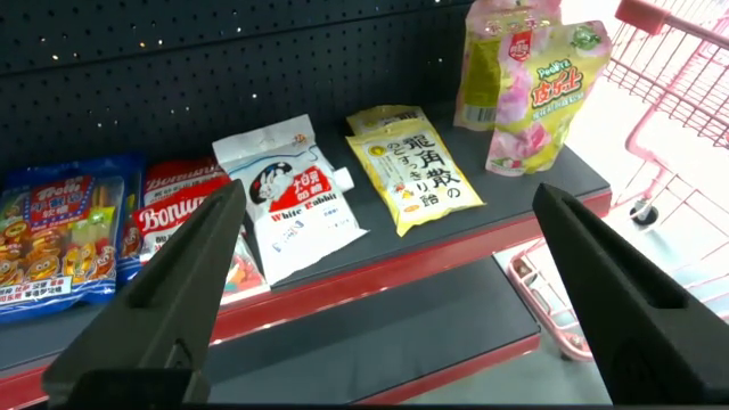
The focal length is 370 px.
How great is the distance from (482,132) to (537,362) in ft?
1.841

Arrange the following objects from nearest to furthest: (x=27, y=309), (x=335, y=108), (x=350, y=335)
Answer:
(x=27, y=309), (x=335, y=108), (x=350, y=335)

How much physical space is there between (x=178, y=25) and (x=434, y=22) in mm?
363

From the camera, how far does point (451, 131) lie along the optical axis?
623mm

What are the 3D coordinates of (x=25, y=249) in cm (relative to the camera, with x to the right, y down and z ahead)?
(-38.3, 4.3, 43.0)

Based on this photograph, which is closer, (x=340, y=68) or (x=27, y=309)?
(x=27, y=309)

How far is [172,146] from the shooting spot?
1.867 ft

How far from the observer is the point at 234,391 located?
716mm

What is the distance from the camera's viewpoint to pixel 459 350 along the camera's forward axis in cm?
76.8

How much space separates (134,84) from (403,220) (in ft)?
1.293

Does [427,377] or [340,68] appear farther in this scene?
[427,377]

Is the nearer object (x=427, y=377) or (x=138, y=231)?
(x=138, y=231)

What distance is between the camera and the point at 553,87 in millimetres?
481

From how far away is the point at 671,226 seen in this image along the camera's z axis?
45.82 inches

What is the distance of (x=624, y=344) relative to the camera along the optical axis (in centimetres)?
8.5

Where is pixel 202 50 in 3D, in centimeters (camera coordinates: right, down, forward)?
(-20.7, -21.3, 49.0)

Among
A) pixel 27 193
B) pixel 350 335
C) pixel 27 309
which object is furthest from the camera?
pixel 350 335

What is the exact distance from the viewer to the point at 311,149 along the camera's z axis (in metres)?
0.522

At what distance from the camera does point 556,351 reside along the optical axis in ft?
2.821

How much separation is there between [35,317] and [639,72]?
2.684 feet

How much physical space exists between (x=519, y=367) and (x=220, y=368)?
0.644m

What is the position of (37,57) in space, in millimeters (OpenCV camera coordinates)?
(-375, -181, 436)

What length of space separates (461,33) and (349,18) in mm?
197
